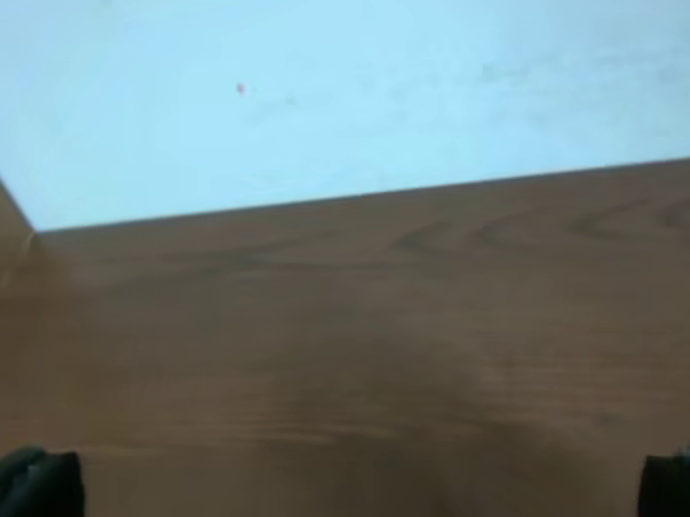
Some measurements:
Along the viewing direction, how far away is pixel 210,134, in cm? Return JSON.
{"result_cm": 75.4}
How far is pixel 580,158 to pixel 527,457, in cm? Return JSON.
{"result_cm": 39.9}
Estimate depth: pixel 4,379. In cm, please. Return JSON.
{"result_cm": 68.4}
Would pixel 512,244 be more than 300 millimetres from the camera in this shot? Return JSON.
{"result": true}
